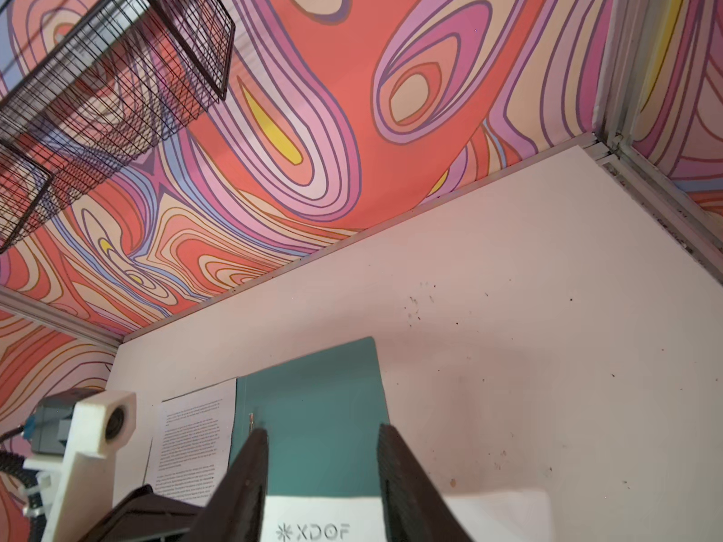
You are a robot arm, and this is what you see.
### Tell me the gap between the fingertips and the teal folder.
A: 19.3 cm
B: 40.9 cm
B

